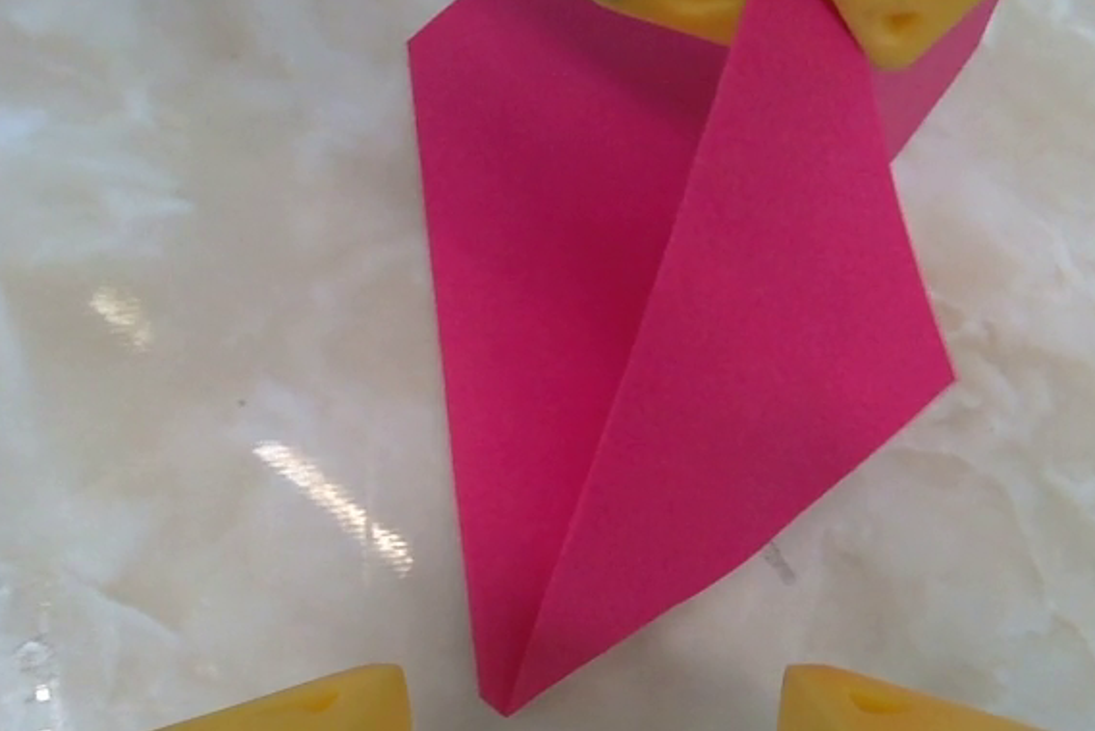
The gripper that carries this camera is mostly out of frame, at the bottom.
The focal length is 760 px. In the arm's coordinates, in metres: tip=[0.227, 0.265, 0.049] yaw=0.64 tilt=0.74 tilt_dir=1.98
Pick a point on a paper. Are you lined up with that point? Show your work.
Paper: pixel (615, 305)
Where the gripper would land if it went straight down: (554, 681)
Error right in the picture ≈ 0.012 m
Error up in the picture ≈ 0.068 m
Picture right, in the arm's axes = (cos(yaw), sin(yaw)) = (cos(0.64), sin(0.64)) = (0.802, 0.597)
Picture up, in the arm's axes = (-sin(yaw), cos(yaw)) = (-0.597, 0.802)
Move = error right × picture right + error up × picture up = 0.012 × (0.802, 0.597) + 0.068 × (-0.597, 0.802) = (-0.031, 0.062) m
Goal = tip + move = (0.227, 0.265) + (-0.031, 0.062) = (0.196, 0.327) m
Length of the move = √((-0.031)² + 0.062²) = 0.069 m
Lined up (within 0.02 m)? 0.069 ≥ 0.02, so no
